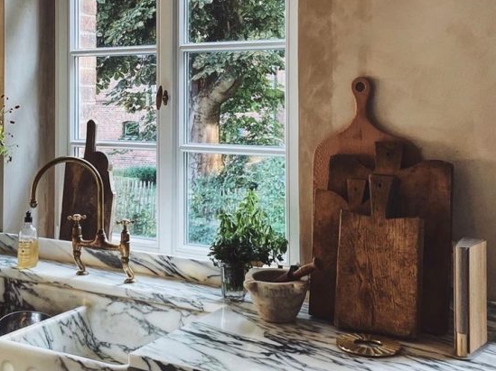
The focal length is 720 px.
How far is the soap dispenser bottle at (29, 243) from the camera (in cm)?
233.8
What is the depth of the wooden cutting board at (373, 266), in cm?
170.5
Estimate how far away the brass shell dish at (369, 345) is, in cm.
159.4
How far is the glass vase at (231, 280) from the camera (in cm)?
196.1
